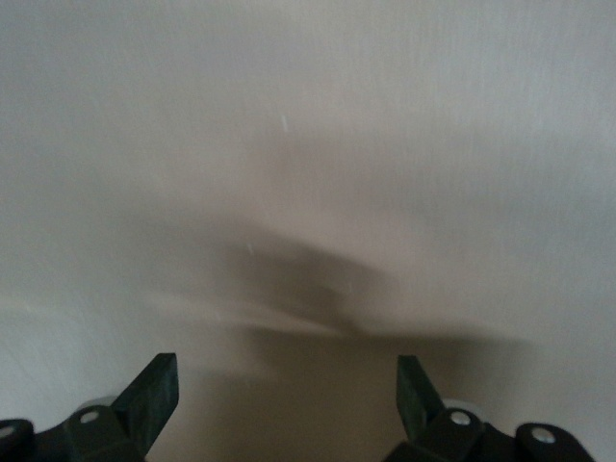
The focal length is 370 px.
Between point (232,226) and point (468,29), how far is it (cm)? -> 11.4 cm
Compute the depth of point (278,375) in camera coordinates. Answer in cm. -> 19.4 cm
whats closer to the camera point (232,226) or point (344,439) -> Point (232,226)
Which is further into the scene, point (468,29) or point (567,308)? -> Point (567,308)
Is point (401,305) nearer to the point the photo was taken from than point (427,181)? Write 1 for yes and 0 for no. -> 0
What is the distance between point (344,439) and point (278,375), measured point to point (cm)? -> 6.0 cm
